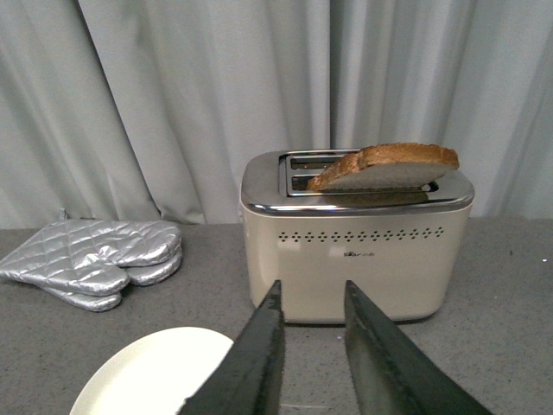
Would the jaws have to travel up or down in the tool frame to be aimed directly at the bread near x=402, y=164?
down

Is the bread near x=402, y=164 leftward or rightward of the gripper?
right

